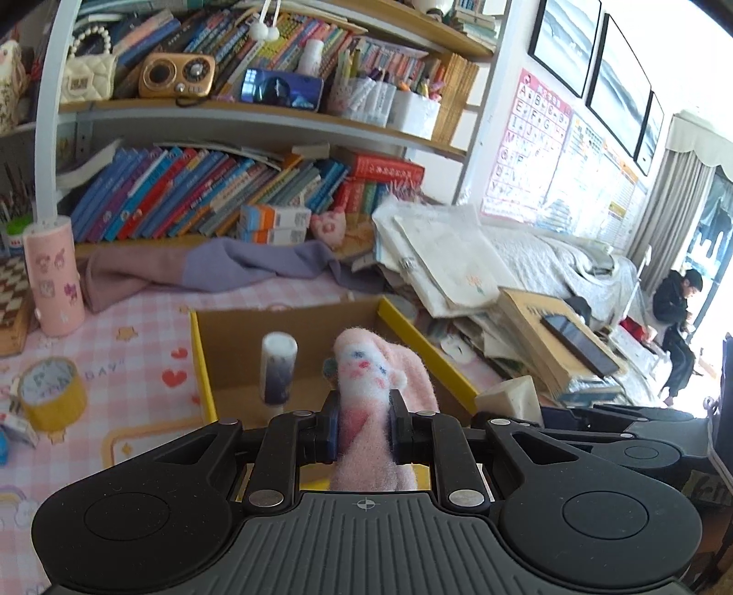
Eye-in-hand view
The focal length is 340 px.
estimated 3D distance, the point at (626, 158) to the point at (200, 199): 269.5cm
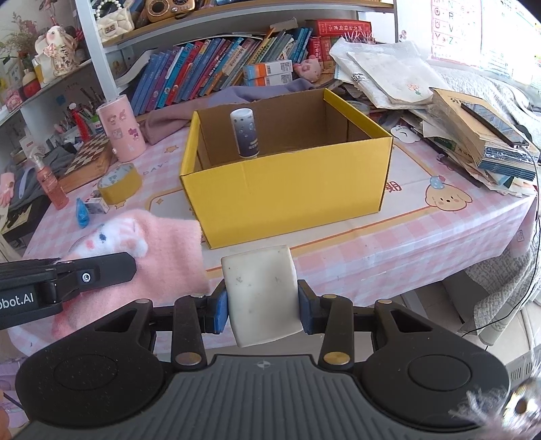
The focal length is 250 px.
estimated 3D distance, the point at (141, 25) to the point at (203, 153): 54.8cm
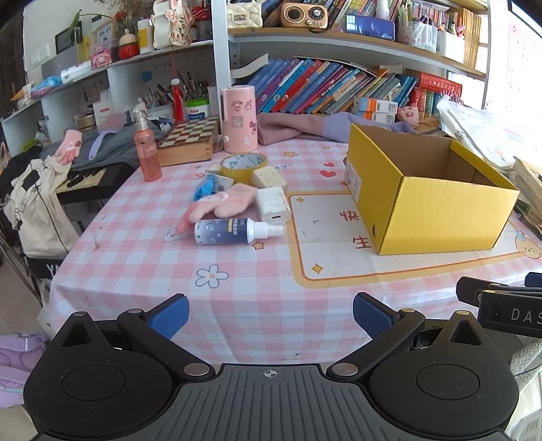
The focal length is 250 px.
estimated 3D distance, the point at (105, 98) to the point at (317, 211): 94.6cm
